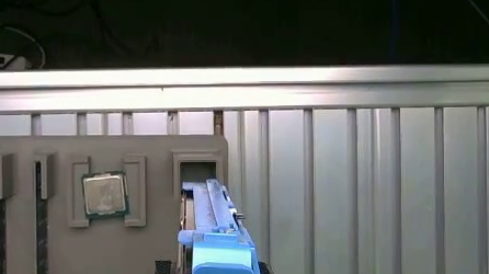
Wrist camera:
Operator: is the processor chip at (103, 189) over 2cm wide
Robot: yes
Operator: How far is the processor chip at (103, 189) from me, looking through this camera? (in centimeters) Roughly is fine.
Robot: 36cm
